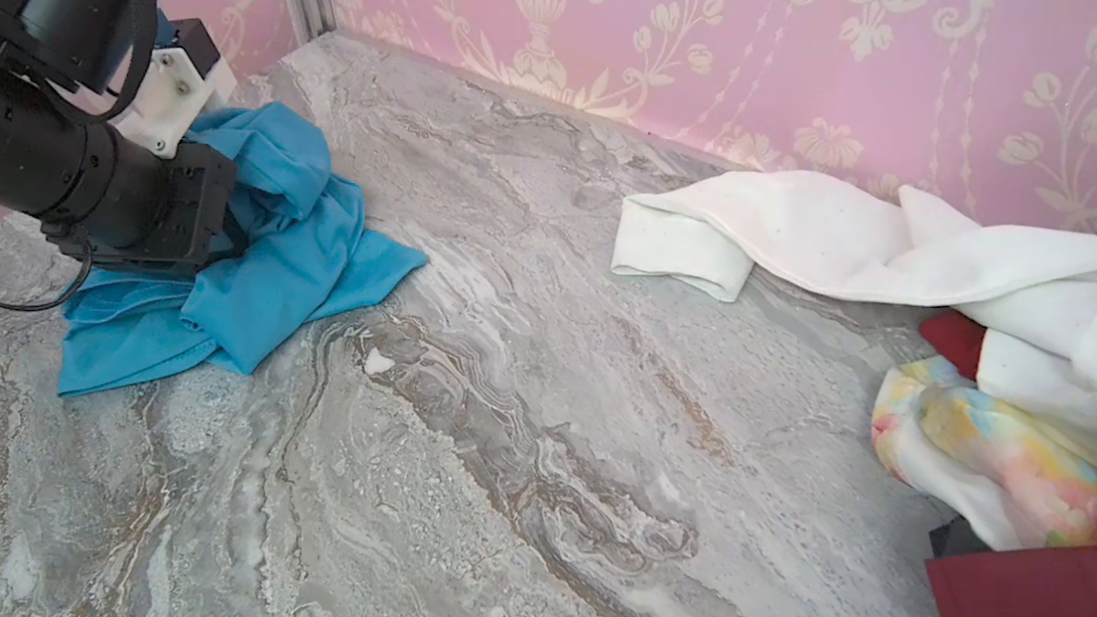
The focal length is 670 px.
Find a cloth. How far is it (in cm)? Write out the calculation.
Pixel: (147, 327)
Edges: (68, 394), (333, 173)
Size in pixels = sqrt((333 - 68)**2 + (394 - 173)**2) = 345 px
Physical size ~ 22.1 cm
Distance from the camera = focal length * physical size / size in pixels = 670 * 22.1 / 345 = 42.9 cm
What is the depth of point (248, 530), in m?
0.369
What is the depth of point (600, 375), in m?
0.426
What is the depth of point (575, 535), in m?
0.357
